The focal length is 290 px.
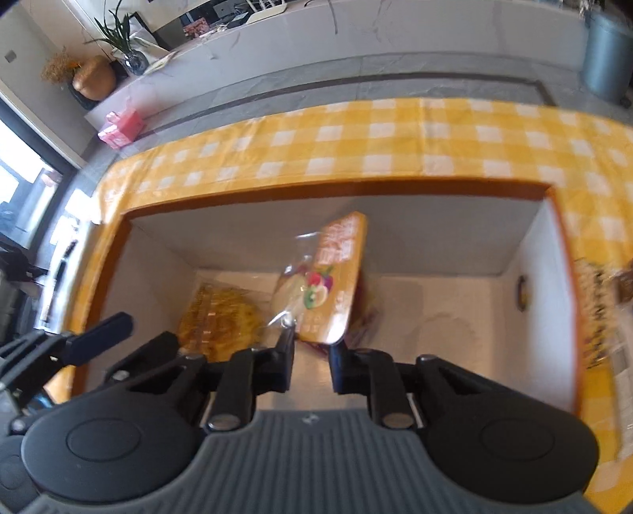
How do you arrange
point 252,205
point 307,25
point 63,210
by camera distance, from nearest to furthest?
point 252,205 < point 307,25 < point 63,210

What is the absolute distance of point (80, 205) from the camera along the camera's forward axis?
1501 millimetres

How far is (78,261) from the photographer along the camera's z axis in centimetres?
38.9

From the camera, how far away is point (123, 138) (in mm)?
1442

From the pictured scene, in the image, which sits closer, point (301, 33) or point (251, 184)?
point (251, 184)

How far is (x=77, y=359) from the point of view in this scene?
14.0 cm

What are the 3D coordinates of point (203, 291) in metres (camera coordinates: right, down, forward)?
(-0.097, 0.023, 0.253)

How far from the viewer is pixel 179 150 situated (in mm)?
437

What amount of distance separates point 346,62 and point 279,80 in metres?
0.318

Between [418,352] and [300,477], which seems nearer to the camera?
[300,477]

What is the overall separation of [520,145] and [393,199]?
231mm

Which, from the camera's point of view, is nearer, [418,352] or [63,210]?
[418,352]

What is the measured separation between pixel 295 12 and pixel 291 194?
1275 millimetres

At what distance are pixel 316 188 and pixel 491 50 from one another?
4.497 feet

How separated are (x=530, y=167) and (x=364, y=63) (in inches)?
44.30

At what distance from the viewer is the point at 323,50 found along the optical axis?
1.079 meters

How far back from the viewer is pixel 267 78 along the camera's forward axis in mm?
1226

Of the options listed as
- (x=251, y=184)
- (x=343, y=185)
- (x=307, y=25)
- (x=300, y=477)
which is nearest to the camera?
(x=300, y=477)

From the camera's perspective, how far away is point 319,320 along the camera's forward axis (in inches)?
4.86

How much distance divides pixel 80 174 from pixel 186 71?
129.5 centimetres

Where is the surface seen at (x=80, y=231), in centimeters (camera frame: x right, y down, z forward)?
(-43.3, -6.4, 42.6)

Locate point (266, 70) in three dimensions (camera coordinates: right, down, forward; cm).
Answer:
(-22.5, -96.3, 122.3)

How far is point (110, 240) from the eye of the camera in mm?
203
